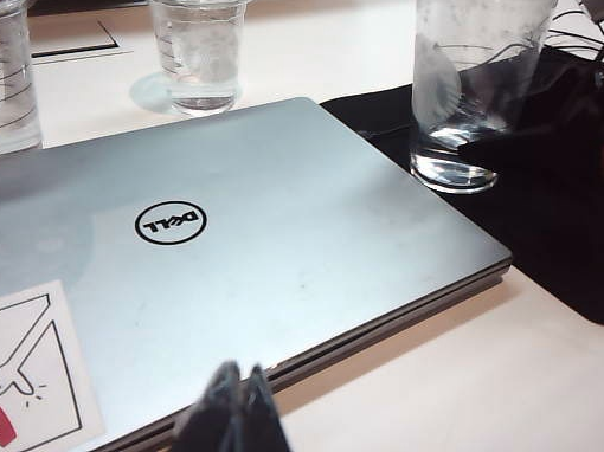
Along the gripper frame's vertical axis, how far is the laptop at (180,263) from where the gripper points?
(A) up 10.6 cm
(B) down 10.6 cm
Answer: (B) down 10.6 cm
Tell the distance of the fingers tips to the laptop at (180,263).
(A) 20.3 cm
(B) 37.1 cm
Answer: (A) 20.3 cm
